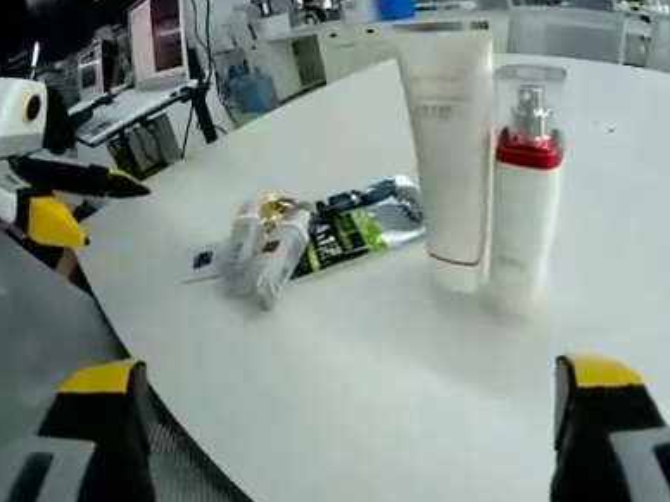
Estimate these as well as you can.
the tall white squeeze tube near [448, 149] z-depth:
0.200 m
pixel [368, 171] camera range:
0.455 m
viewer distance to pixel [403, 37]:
0.178 m
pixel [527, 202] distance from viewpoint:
0.179 m
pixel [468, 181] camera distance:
0.206 m
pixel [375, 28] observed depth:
2.410 m
